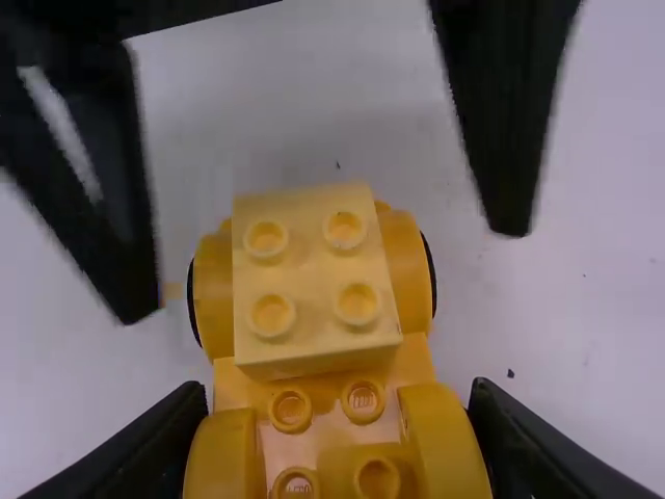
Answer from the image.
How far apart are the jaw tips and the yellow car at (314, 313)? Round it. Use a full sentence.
The yellow car at (314, 313) lies roughly 0.03m from the fingertips.
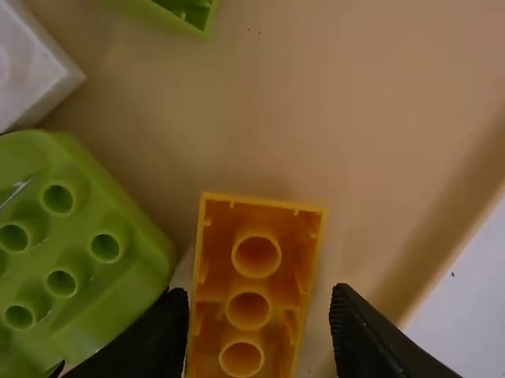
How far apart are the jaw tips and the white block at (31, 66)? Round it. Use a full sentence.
The white block at (31, 66) lies roughly 0.09m from the fingertips.
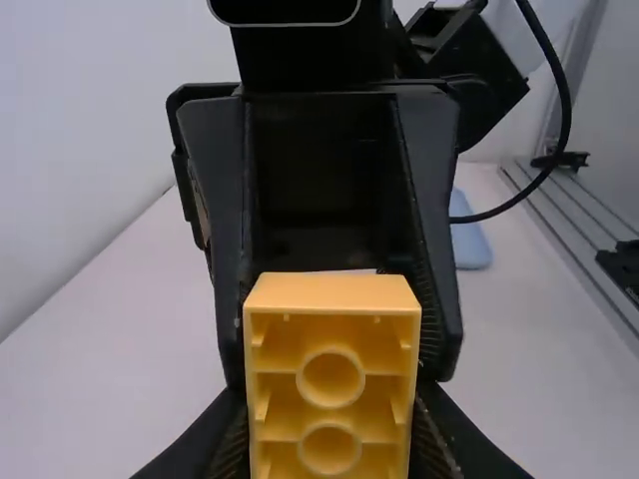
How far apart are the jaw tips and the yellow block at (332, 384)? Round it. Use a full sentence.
The yellow block at (332, 384) lies roughly 0.02m from the fingertips.
